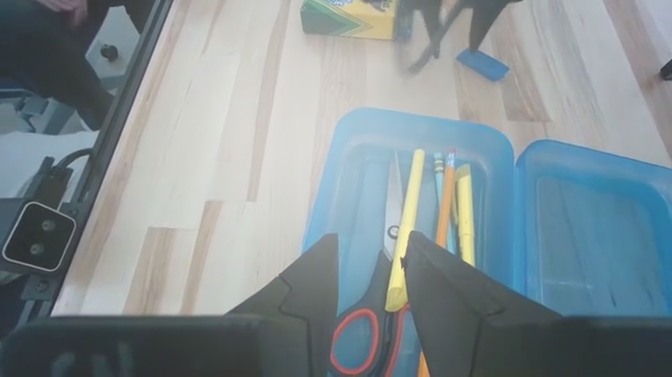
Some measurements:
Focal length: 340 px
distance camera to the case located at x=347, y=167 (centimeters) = 29.6
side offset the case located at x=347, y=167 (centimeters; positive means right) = -0.5
